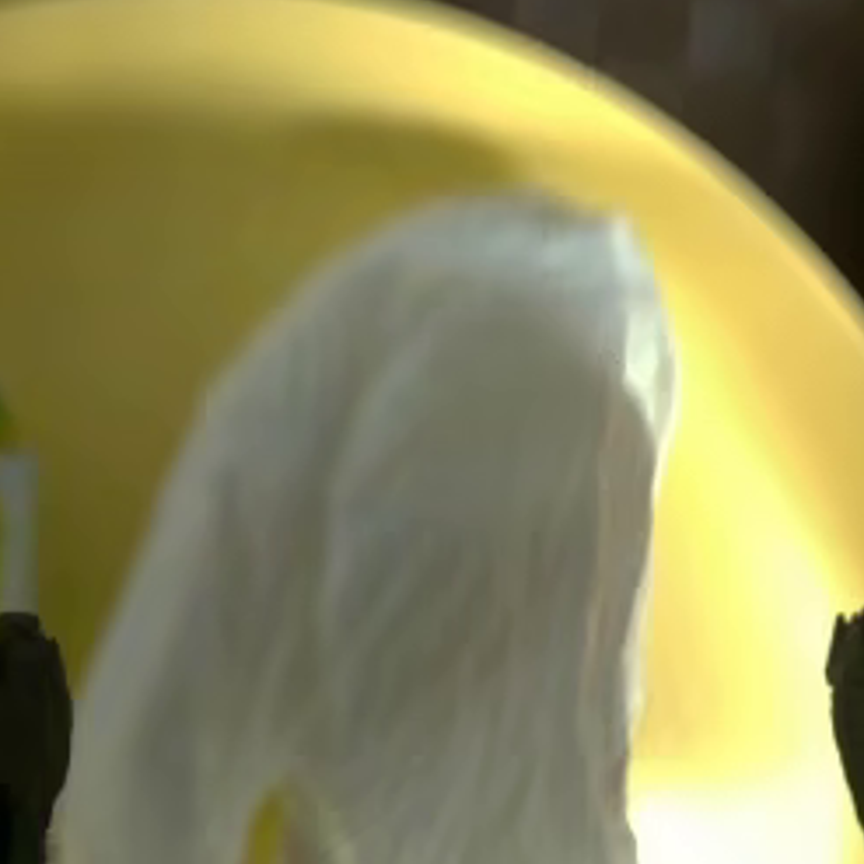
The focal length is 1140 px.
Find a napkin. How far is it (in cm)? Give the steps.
Position in the image: (432, 477)
Endpoints: (147, 531), (649, 574)
Size in pixels = √((649 − 147)² + (574 − 531)²) = 504 px
Actual size ≈ 5.1 cm
Depth = focal length × actual size / size in pixels = 1140 × 5.1 / 504 = 11.5 cm
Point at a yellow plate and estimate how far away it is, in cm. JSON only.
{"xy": [15, 131], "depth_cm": 13.9}
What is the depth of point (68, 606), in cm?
13.7
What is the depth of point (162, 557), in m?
0.11
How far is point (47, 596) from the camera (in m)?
0.14
